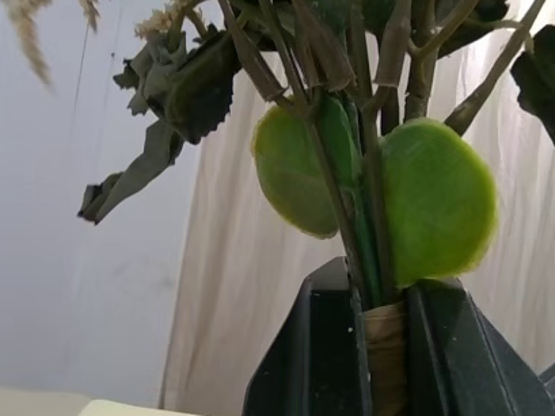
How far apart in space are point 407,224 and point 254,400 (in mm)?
36

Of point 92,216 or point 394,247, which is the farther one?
point 92,216

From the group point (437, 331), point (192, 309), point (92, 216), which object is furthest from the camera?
point (192, 309)

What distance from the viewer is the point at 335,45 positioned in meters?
0.087

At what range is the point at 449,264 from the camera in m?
0.083

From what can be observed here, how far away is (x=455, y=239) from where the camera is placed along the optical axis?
0.270 ft

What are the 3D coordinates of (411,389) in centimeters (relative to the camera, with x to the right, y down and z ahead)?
(2.0, 2.7, 7.5)

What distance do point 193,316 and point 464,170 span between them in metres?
1.057

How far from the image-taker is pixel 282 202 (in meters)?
0.101

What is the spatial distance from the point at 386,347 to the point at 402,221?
2.0 centimetres

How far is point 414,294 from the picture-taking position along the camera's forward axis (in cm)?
8.0

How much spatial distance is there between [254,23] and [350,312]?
0.055 meters

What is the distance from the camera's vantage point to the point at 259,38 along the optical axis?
99 millimetres

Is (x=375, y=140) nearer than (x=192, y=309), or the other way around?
(x=375, y=140)

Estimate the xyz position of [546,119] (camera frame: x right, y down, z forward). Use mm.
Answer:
(58, -19, 111)

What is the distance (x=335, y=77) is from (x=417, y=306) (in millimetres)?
39

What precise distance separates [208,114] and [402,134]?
4.2 centimetres

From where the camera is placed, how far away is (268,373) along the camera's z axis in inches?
2.76

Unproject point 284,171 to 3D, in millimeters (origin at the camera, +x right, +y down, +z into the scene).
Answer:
(1, -7, 97)

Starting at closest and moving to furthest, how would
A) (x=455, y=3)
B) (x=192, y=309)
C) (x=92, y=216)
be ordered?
(x=455, y=3) < (x=92, y=216) < (x=192, y=309)

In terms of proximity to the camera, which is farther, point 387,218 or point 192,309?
point 192,309

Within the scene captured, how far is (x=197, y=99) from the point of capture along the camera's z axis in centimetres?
10.6

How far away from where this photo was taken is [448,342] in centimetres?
6.8
